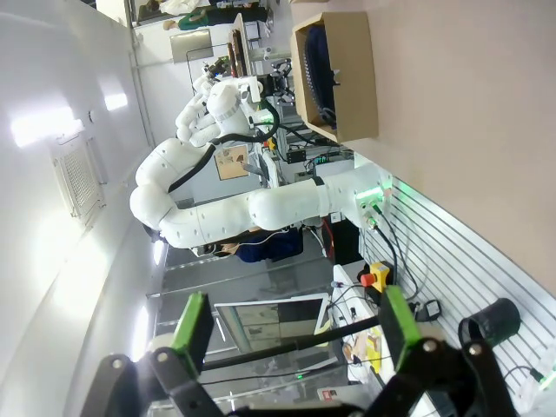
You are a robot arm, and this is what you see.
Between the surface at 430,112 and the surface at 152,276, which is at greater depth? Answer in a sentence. Looking at the surface at 430,112 and the surface at 152,276, the one further back is the surface at 152,276.
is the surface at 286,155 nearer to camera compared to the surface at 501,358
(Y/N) N
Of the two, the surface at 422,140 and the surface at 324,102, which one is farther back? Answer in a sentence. Of the surface at 422,140 and the surface at 324,102, the one sitting further away is the surface at 324,102.
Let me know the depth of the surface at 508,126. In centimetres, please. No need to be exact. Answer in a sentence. In camera coordinates, the surface at 508,126 has a depth of 26 centimetres.
